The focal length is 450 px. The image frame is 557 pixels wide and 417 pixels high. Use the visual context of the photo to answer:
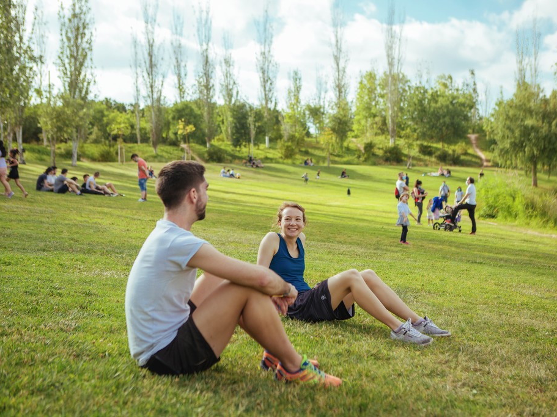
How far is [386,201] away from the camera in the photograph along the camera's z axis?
106 feet

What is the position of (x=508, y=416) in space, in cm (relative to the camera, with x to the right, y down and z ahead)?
(149, 134, 287)

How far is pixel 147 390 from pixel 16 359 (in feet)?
3.69

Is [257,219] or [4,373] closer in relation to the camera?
[4,373]

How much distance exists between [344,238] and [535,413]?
10.1 metres

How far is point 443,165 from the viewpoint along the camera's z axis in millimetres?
62745

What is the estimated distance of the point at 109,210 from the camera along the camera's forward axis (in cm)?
1486

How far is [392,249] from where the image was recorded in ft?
38.1

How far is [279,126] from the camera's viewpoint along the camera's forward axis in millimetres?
73150

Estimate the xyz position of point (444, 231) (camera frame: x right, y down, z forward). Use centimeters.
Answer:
(665, 91, 1785)

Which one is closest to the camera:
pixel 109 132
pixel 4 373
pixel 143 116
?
pixel 4 373

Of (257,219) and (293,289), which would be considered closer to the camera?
(293,289)

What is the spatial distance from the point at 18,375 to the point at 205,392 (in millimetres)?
1221

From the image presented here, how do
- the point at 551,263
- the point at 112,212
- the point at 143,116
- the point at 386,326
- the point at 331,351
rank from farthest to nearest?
the point at 143,116 → the point at 112,212 → the point at 551,263 → the point at 386,326 → the point at 331,351

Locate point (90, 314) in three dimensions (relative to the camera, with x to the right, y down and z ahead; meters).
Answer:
(-1.91, 1.08, 4.61)

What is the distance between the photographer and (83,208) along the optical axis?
14809 mm

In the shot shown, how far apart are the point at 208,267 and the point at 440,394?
1880mm

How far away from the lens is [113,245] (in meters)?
8.94

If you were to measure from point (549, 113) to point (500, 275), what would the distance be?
3663 centimetres

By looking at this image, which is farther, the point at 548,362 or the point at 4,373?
the point at 548,362

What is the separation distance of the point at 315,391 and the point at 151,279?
131 centimetres

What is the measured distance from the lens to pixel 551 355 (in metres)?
4.20

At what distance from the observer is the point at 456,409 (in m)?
2.90
